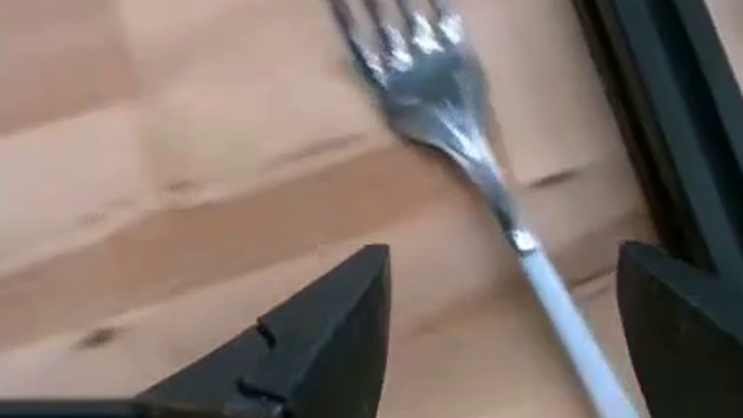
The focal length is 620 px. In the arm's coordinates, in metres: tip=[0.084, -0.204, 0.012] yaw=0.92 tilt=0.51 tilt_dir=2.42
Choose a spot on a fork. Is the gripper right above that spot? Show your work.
Fork: pixel (422, 64)
Where the gripper would land: (496, 262)
Error right in the picture ≈ -0.016 m
Error up in the picture ≈ 0.043 m
Picture right, in the arm's axes = (cos(yaw), sin(yaw)) = (cos(0.92), sin(0.92)) = (0.606, 0.796)
Picture up, in the arm's axes = (-sin(yaw), cos(yaw)) = (-0.796, 0.606)
Move = error right · picture right + error up · picture up = -0.016 · (0.606, 0.796) + 0.043 · (-0.796, 0.606) = (-0.044, 0.013) m
Goal = tip + move = (0.084, -0.204) + (-0.044, 0.013) = (0.040, -0.191) m
Length of the move = √((-0.044)² + 0.013²) = 0.046 m
Lined up (within 0.02 m)? 0.046 ≥ 0.02, so no
